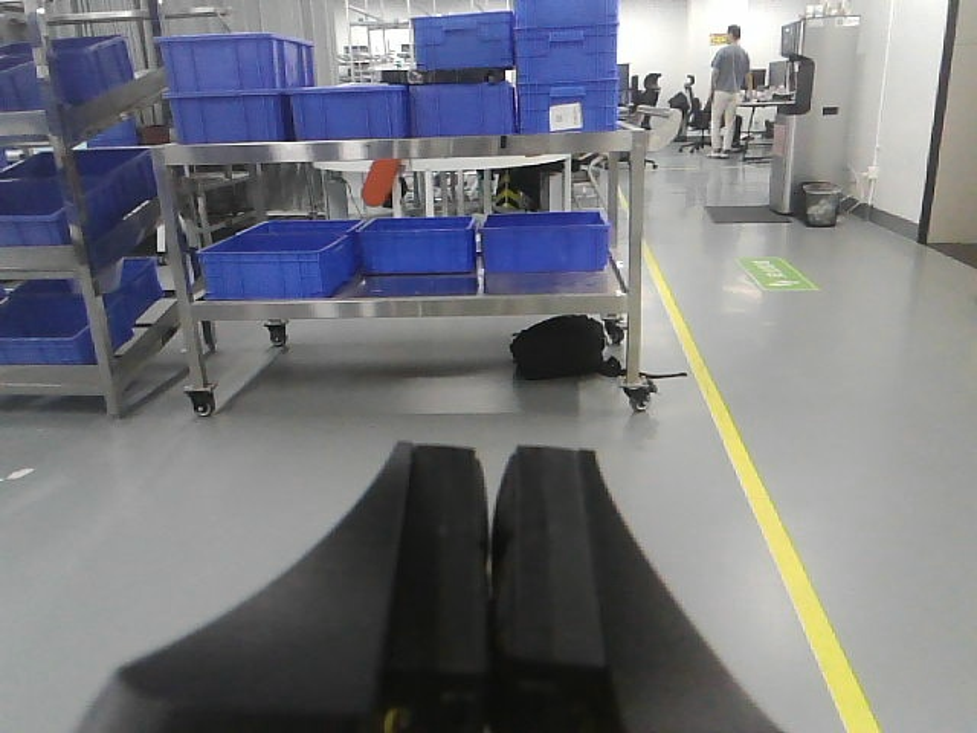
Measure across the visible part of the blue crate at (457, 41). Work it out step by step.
Physical size ≈ 29.1 cm
Opposite edges: (413, 43), (511, 39)
Size in pixels = √((511 − 413)² + (43 − 39)²) = 98 px
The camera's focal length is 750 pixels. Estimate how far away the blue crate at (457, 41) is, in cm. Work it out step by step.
Distance from the camera = focal length × physical size / size in pixels = 750 × 29.1 / 98 = 222.7 cm
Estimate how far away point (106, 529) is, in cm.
180.8
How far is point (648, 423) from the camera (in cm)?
225.1
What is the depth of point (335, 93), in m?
2.21
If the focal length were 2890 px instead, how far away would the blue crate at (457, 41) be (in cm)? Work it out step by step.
Distance from the camera = focal length × physical size / size in pixels = 2890 × 29.1 / 98 = 858.2 cm
